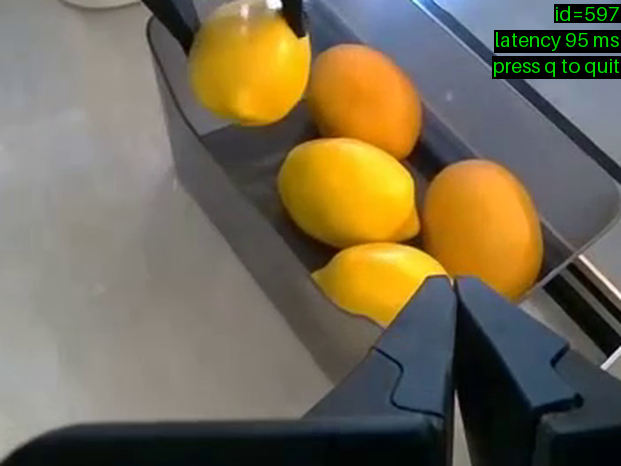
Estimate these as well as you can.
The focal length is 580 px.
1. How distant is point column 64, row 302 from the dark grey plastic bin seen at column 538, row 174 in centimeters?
~22.2 centimetres
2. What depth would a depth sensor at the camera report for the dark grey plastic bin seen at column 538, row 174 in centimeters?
Depth: 27.0 centimetres.
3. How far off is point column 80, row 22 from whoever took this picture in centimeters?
36.7 centimetres.
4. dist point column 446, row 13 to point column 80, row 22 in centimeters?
That's roughly 193.1 centimetres.
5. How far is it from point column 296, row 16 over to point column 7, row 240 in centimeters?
Best guess: 16.0 centimetres.
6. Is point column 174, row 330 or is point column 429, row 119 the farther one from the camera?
point column 429, row 119
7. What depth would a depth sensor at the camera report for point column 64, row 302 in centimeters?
The depth is 26.3 centimetres.
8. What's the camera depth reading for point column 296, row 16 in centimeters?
Roughly 24.5 centimetres from the viewpoint.
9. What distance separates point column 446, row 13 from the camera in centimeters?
Point column 446, row 13 sits about 205.2 centimetres away.
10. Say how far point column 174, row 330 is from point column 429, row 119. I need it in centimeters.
I'd say 17.4 centimetres.
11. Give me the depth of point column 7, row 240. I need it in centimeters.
27.6 centimetres, roughly.
